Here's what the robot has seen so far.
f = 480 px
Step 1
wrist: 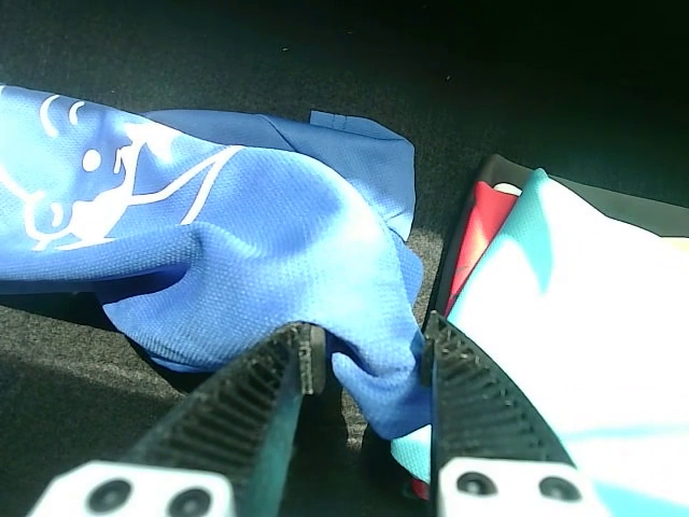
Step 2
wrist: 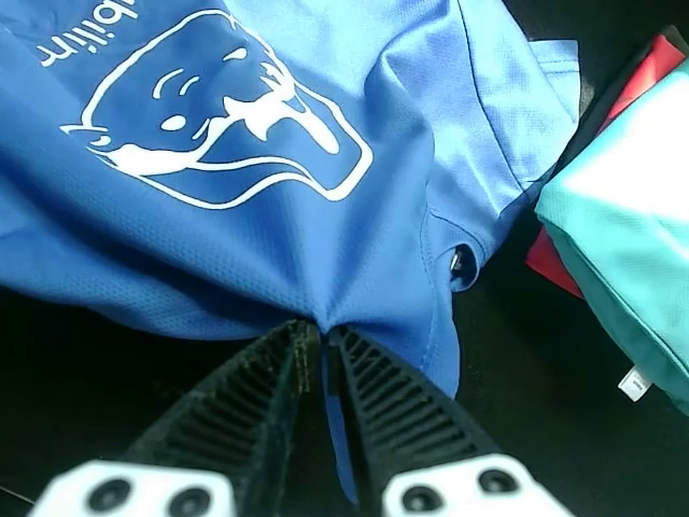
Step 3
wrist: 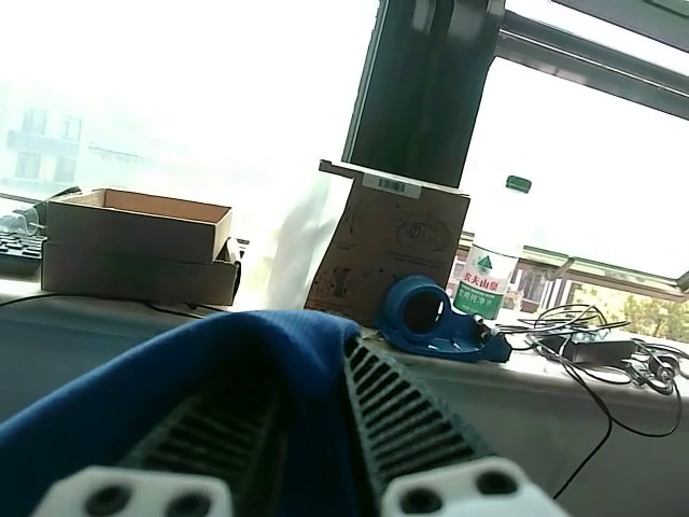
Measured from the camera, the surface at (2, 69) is 39 inches away.
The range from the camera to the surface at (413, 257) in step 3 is 22 inches.
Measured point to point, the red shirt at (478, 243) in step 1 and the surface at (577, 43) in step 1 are 6 inches apart.
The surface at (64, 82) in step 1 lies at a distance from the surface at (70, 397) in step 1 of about 6 inches.
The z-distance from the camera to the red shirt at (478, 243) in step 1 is 9 inches.
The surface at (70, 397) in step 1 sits 9 inches from the camera.
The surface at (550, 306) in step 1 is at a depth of 8 inches.
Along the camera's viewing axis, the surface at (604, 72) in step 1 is 11 inches out.
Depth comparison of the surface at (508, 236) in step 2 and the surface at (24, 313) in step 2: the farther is the surface at (508, 236) in step 2.
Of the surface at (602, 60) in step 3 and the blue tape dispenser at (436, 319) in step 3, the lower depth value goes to the blue tape dispenser at (436, 319) in step 3.
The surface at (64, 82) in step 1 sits 9 inches from the camera.
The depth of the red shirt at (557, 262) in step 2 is 10 inches.
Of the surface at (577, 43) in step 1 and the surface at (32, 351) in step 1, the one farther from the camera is the surface at (577, 43) in step 1.
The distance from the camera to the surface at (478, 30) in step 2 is 10 inches.
